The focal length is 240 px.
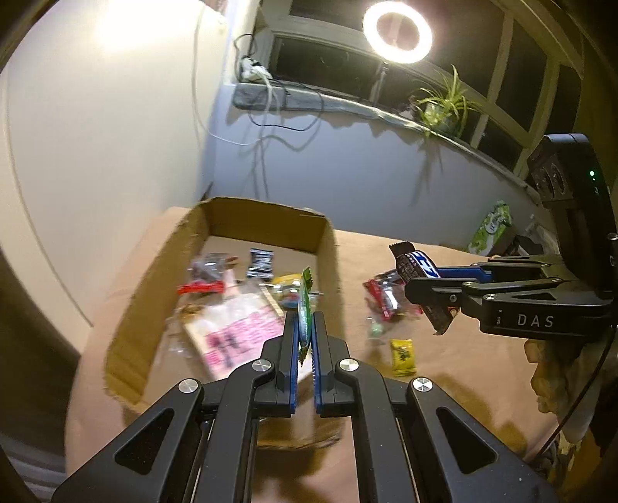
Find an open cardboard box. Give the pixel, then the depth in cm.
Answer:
(328, 247), 27.4 cm

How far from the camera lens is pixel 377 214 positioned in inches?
33.42

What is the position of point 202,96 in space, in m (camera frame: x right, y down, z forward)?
(-0.240, -0.375, 0.425)

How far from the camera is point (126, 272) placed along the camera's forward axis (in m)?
0.244

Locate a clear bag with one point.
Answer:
(204, 274)

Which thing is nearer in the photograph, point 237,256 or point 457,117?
point 237,256

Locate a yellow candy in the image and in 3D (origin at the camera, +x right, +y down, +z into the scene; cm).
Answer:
[402, 355], at (10.8, 10.9, 23.0)

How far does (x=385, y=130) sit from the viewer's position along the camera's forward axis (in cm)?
64.0

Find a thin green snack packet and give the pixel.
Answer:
(306, 293)

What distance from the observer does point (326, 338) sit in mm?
101

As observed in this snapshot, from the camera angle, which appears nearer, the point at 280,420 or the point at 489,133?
the point at 280,420

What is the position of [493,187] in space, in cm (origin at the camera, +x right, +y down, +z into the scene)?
(83.1, -30.6, 76.5)

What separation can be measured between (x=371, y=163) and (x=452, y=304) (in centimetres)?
69.0

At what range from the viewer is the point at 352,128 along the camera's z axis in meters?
0.639

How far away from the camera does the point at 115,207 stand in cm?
22.8

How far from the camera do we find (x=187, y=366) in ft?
0.582

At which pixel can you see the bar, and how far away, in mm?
(418, 266), 161 mm

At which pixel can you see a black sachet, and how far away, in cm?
(260, 263), 28.1 cm

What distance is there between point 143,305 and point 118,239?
0.151 metres

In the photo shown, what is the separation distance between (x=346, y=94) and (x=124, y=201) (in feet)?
4.569

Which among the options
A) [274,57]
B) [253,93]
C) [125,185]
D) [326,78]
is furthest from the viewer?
[326,78]

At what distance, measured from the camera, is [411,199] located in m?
0.808

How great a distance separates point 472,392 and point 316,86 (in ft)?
5.066
